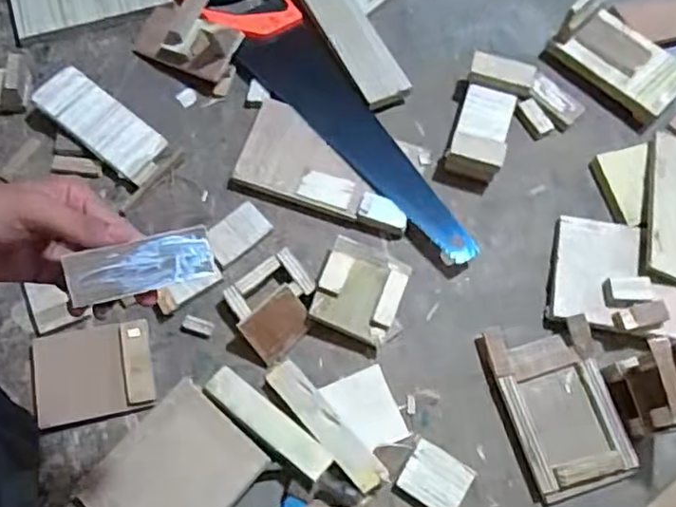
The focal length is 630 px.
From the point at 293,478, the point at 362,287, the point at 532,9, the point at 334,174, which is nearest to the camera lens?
the point at 293,478

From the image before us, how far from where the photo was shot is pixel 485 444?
0.688 metres

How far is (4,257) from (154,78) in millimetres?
493

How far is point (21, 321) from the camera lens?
0.713 metres

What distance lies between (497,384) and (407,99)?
1.269ft

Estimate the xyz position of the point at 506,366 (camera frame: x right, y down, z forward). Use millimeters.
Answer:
(185, 125, 702)

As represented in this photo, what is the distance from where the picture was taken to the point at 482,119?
0.799 metres

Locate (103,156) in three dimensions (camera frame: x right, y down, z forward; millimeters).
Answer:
(-293, -121, 772)

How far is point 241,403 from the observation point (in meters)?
0.662

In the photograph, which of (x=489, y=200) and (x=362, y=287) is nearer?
(x=362, y=287)

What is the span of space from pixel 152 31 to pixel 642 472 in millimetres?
799

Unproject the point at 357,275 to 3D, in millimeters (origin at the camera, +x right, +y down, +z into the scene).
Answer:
(21, 25, 710)

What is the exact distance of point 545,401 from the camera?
711 mm

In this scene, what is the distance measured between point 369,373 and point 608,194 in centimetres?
37.3

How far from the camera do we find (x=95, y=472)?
0.639m

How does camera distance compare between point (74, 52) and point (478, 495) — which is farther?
point (74, 52)

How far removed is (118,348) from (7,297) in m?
0.158

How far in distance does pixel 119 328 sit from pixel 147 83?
0.345 m

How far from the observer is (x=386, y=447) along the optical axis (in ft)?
2.155

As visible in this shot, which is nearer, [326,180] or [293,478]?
[293,478]

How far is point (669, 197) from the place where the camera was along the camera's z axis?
0.770 meters

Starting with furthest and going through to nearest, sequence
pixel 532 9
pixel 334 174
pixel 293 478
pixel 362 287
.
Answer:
pixel 532 9 > pixel 334 174 > pixel 362 287 > pixel 293 478

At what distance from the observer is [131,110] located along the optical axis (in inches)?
32.50
